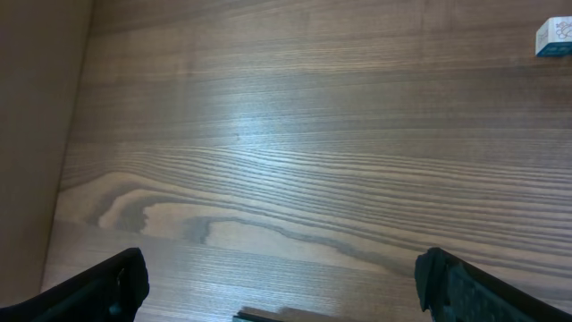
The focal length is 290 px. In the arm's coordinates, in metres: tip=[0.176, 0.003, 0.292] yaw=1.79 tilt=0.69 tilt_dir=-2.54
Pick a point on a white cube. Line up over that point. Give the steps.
White cube: pixel (555, 31)
Going straight down, the gripper lands at: (353, 226)
Gap right in the image ≈ 0.230 m
Gap up in the image ≈ 0.219 m
Image right, in the arm's axes = (cos(yaw), sin(yaw)) = (cos(1.79), sin(1.79)) = (-0.217, 0.976)
Image up, in the arm's axes = (-sin(yaw), cos(yaw)) = (-0.976, -0.217)
Move = gap right × image right + gap up × image up = 0.230 × (-0.217, 0.976) + 0.219 × (-0.976, -0.217) = (-0.264, 0.177) m
Goal = tip + move = (0.176, 0.003) + (-0.264, 0.177) = (-0.088, 0.180) m
Length of the move = √((-0.264)² + 0.177²) = 0.318 m
Lined up already (within 0.02 m)? 0.318 ≥ 0.02, so no
